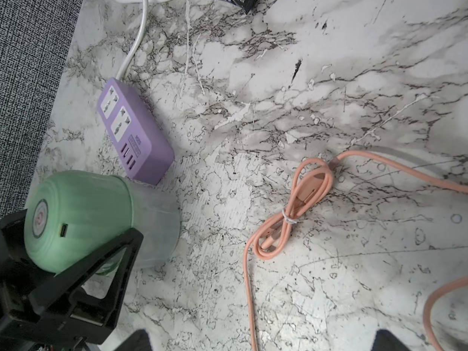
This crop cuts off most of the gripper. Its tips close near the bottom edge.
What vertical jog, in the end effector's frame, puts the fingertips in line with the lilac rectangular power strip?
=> Up: 1.7 cm
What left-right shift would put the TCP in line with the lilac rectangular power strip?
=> Left: 14.4 cm
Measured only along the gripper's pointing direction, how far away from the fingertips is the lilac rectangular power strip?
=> About 22.7 cm
